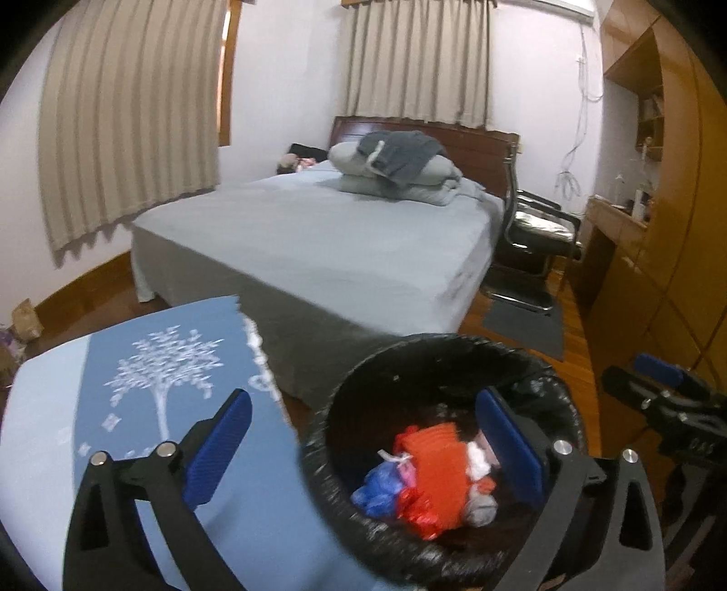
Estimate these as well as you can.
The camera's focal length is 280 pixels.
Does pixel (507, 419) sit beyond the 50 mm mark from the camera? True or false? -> True
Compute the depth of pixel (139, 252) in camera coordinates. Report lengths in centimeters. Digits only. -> 122.9
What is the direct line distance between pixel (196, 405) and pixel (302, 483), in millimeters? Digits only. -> 167
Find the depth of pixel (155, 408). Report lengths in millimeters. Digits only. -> 269
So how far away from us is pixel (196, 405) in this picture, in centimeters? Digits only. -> 28.8
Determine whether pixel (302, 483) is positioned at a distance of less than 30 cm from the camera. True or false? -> True
